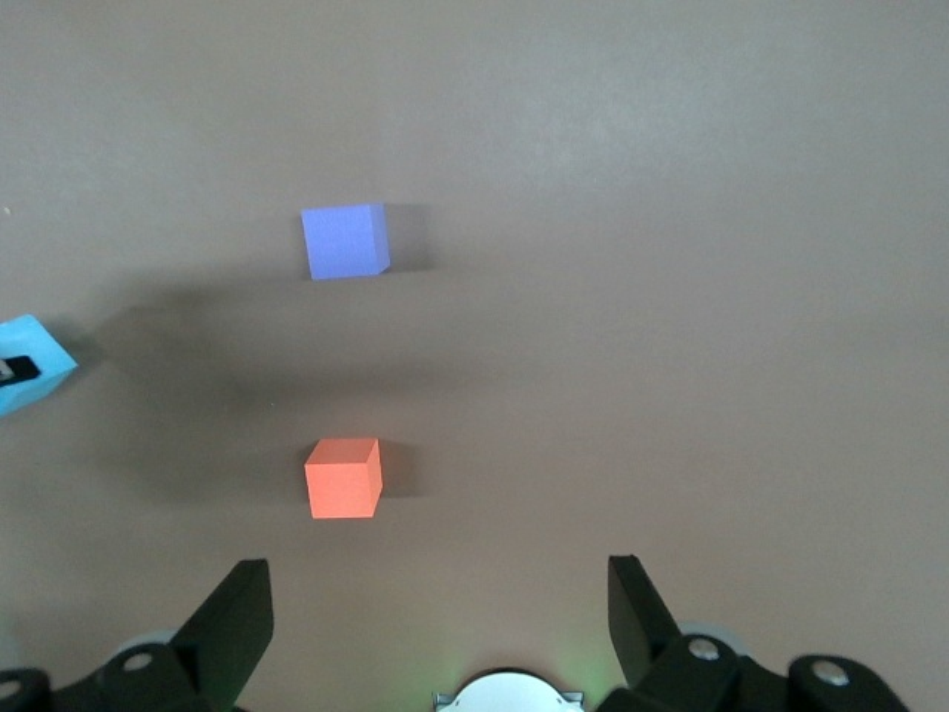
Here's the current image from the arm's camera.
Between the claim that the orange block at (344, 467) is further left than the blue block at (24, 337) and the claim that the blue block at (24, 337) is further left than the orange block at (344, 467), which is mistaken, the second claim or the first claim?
the first claim
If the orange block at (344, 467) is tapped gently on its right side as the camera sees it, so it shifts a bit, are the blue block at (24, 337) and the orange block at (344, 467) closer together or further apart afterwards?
closer together
